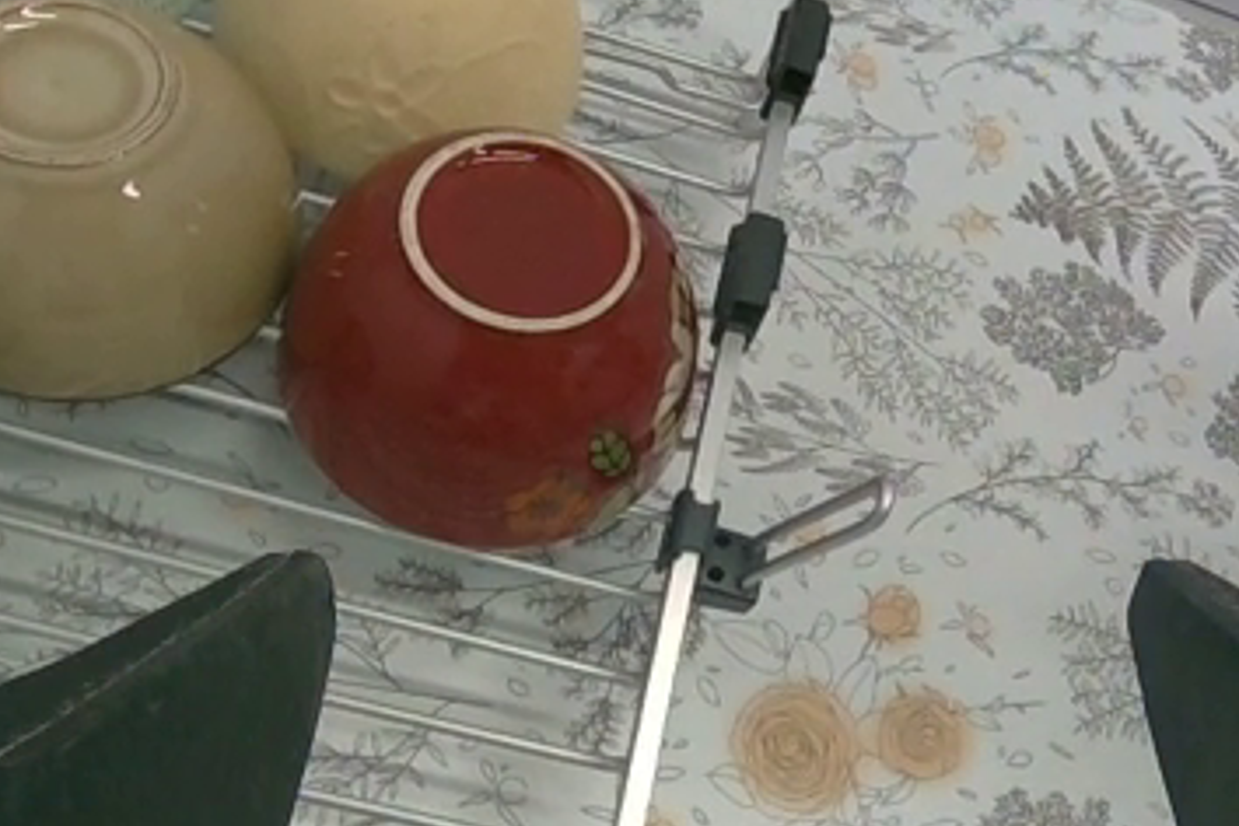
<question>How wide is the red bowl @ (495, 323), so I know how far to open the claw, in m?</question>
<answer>Around 0.101 meters</answer>
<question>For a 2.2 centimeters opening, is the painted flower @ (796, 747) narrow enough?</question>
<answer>No</answer>
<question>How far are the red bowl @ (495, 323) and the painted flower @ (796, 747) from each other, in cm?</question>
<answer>Around 16.5 centimeters</answer>
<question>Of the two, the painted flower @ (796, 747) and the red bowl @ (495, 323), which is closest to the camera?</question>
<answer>The red bowl</answer>
